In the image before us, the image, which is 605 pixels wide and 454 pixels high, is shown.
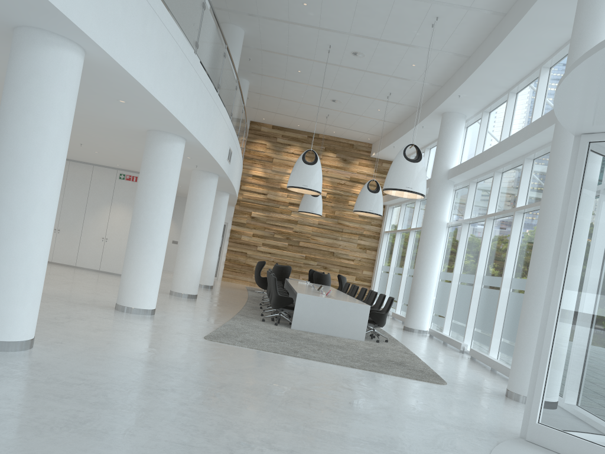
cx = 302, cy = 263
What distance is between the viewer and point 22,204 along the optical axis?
16.5 feet

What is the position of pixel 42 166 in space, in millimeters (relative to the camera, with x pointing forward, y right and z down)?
(5091, -2523, -935)

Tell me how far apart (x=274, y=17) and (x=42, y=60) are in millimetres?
8002

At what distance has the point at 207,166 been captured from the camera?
38.7ft

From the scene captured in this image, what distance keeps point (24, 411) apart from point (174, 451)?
1.13 metres

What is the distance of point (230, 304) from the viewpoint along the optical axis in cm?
1298

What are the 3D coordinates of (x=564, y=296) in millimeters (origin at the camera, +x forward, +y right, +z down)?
(5193, 2597, 328)

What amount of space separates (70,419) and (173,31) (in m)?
5.28

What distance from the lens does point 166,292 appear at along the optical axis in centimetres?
1305

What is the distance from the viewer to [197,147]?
9.70 meters

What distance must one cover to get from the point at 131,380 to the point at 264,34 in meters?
10.5

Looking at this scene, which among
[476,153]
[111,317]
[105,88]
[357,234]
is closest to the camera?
[105,88]

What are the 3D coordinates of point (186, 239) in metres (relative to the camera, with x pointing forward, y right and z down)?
(12.64, -2.80, -0.58)

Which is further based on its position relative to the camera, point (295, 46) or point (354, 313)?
point (295, 46)

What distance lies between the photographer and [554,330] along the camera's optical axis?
521 centimetres

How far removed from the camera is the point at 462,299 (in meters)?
13.2

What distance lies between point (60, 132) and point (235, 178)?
9.63 metres

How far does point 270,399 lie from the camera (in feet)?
16.7

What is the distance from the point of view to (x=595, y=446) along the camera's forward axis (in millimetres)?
4761

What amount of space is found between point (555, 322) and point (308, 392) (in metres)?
2.61

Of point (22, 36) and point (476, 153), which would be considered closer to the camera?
point (22, 36)

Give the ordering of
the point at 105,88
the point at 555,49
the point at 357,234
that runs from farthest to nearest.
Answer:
the point at 357,234, the point at 555,49, the point at 105,88

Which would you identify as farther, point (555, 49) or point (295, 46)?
point (295, 46)
